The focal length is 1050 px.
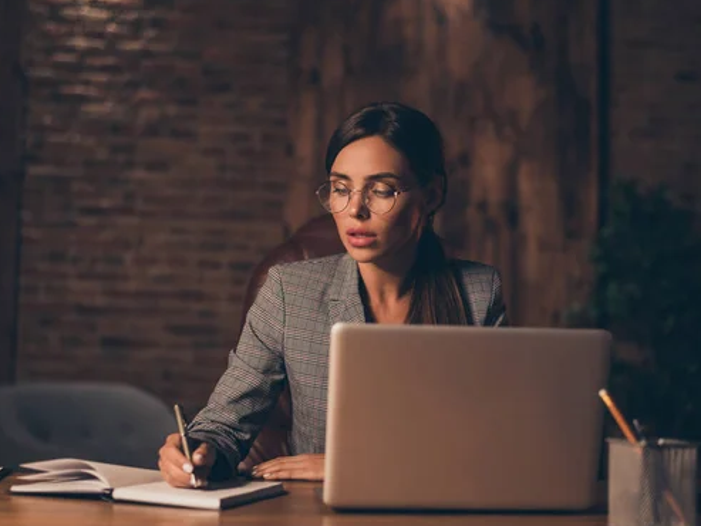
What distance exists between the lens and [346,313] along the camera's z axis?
2226 millimetres

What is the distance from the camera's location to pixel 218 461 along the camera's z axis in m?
1.79

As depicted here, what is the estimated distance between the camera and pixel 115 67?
4.73 m

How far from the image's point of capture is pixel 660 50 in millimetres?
4964

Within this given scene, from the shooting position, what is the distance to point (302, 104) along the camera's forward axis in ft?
15.8

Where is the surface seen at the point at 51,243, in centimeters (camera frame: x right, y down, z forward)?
(-134, -9, 470)

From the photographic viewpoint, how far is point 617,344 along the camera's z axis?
4.87 meters

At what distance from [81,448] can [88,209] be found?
59.4 inches

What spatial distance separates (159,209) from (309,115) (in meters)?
0.80

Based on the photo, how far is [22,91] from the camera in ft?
15.4

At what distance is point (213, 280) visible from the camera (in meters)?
4.76

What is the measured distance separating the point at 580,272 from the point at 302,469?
124 inches

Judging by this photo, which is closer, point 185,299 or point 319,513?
point 319,513

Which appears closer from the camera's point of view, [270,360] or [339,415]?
[339,415]

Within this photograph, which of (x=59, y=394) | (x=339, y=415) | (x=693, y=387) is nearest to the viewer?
(x=339, y=415)

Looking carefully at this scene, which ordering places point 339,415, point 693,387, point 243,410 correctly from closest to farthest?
point 339,415 < point 243,410 < point 693,387

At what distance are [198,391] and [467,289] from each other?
261 centimetres

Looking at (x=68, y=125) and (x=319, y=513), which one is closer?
(x=319, y=513)

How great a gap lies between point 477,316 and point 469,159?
2.61 meters

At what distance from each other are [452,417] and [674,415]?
341cm

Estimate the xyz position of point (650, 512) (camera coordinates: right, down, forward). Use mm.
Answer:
(396, 329, 1374)

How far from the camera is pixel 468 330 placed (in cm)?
142

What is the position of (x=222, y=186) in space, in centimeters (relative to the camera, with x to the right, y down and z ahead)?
(-58, -35, 478)
